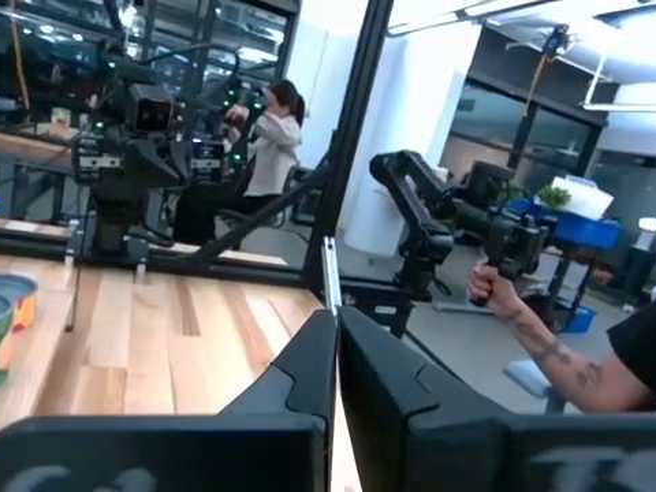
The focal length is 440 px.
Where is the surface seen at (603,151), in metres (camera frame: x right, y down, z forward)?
(2.629, -0.910, 4.438)

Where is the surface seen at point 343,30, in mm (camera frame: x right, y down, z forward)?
(121, -1762, 3649)

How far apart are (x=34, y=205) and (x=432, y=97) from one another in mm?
3001

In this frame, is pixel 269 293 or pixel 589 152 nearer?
pixel 269 293

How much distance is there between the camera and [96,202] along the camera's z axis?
66.1 centimetres

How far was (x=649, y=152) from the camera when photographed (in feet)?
13.733

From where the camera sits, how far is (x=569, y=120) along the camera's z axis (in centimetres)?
436.9

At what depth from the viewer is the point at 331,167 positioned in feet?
2.700

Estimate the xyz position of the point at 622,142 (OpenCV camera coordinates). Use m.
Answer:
(2.739, -0.963, 4.335)

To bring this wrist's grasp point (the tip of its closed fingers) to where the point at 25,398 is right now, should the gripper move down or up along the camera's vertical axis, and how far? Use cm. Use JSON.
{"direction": "down", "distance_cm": 9.3}

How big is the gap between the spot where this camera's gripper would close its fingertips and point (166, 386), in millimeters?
389

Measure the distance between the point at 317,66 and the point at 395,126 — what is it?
2.665 feet

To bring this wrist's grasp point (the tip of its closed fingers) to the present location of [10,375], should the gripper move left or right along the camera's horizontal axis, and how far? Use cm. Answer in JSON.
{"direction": "left", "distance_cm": 25.1}

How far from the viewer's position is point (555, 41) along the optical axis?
3924 mm

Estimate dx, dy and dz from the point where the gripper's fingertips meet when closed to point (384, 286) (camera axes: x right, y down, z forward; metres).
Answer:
(0.114, 0.064, 0.825)

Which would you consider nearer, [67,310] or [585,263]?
[67,310]

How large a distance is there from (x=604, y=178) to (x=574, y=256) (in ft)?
3.943

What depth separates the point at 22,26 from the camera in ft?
9.742

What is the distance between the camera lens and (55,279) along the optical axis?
0.598 m

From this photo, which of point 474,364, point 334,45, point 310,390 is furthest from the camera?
point 334,45

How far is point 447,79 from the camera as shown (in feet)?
12.015

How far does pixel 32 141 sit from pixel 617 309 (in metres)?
4.547

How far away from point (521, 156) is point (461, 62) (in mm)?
1202

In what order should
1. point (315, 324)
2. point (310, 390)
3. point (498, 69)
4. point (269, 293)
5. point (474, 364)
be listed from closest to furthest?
1. point (310, 390)
2. point (315, 324)
3. point (269, 293)
4. point (474, 364)
5. point (498, 69)

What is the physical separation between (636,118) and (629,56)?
0.567m

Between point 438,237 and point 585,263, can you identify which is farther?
point 585,263

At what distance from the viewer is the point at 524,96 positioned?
4.256m
